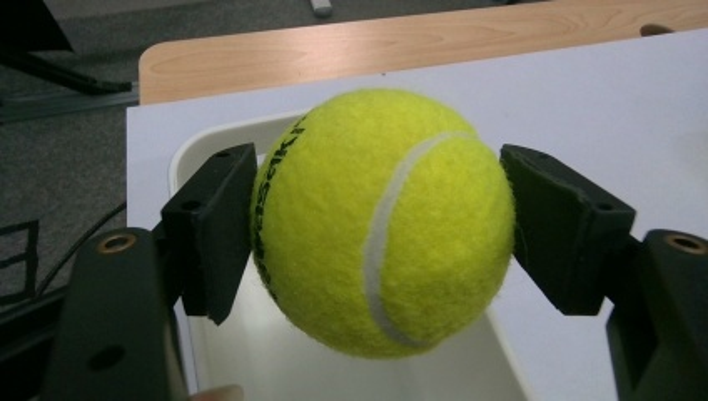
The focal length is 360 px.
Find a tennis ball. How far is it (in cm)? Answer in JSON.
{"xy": [381, 204], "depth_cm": 6.0}
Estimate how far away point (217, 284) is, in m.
0.078
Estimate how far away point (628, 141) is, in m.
0.299
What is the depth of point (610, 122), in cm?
30.7
